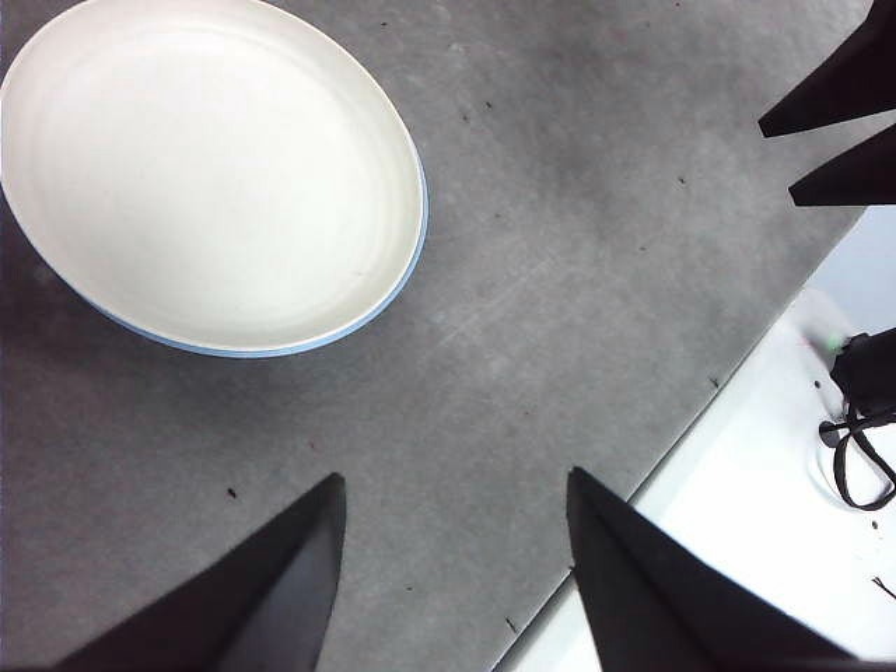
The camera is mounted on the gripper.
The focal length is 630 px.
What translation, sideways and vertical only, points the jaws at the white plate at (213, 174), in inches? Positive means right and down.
[-5.1, -1.3]
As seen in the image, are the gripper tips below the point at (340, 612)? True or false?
False.
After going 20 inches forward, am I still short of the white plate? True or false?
False.
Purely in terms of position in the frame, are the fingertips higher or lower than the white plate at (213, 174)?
Lower.
